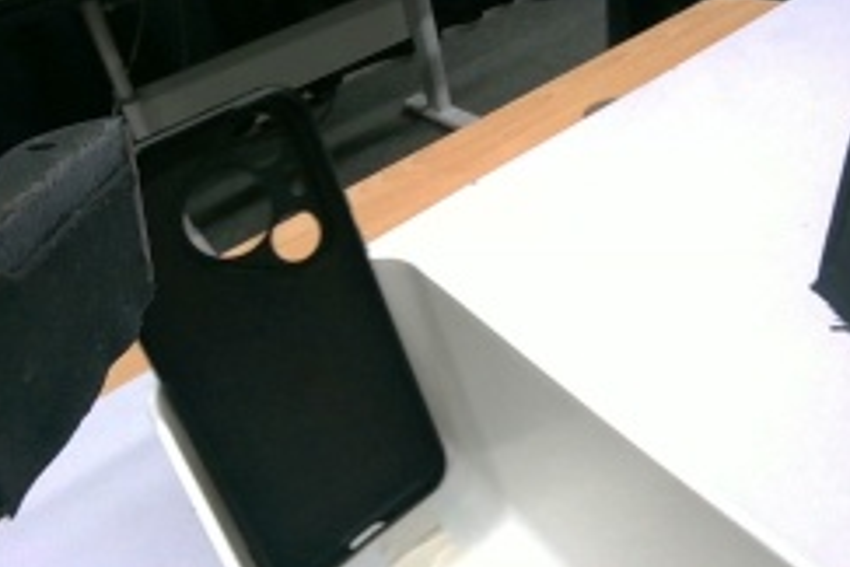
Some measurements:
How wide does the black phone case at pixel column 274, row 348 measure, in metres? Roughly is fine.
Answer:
approximately 0.08 metres
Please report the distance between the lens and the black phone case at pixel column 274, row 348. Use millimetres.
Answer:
approximately 246 millimetres
